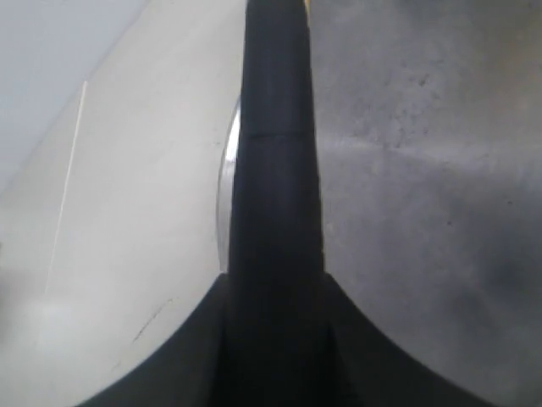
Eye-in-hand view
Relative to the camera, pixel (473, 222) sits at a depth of 5.1 in.
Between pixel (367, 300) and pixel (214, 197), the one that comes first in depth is pixel (367, 300).
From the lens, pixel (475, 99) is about 5.5 in away.
